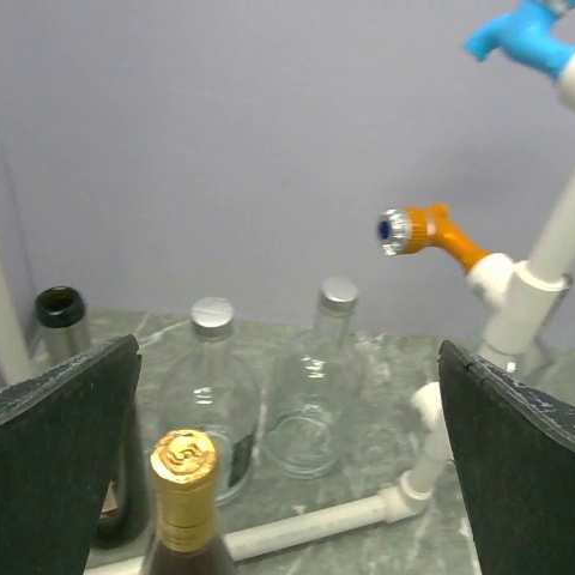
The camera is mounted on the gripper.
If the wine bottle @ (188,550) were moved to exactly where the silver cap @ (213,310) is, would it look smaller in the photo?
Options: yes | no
yes
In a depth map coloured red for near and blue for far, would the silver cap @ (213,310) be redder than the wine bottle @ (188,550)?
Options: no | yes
no
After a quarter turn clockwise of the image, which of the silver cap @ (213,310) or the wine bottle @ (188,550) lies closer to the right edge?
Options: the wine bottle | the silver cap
the silver cap
